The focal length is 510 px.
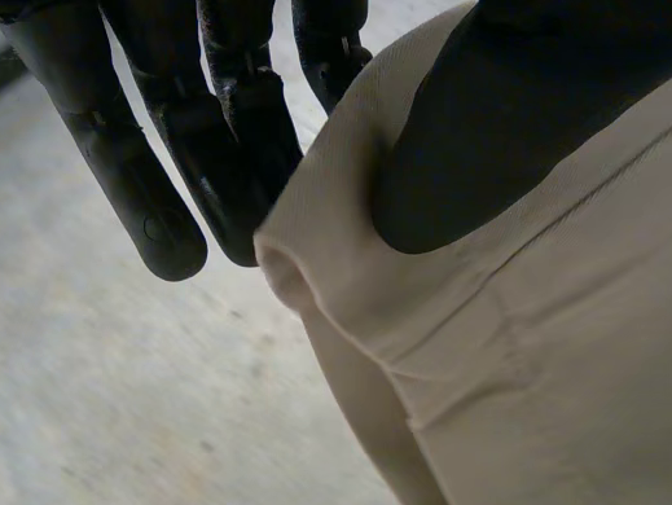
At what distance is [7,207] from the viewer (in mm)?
907

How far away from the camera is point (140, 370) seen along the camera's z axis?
646 mm

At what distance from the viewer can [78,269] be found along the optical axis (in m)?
0.774

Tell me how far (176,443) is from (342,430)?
0.653ft

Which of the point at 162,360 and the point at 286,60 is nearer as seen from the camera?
the point at 162,360

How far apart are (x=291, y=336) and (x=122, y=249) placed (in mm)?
337

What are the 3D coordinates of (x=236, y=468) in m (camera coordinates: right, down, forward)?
(-0.110, 0.238, 0.546)

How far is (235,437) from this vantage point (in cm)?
56.6

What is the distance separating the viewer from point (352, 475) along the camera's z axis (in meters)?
0.515

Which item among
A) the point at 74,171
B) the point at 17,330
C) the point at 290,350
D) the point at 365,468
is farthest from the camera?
the point at 74,171

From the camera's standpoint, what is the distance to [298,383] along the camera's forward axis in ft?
1.919

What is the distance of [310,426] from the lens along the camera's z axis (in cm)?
55.3

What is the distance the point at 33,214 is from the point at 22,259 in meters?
0.102

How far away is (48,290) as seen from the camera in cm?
76.6

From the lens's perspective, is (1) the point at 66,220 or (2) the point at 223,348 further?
(1) the point at 66,220

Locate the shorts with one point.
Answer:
(543, 385)

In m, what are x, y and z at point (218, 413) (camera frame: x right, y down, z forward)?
(-0.139, 0.191, 0.587)

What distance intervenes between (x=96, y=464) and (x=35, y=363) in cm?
20.2
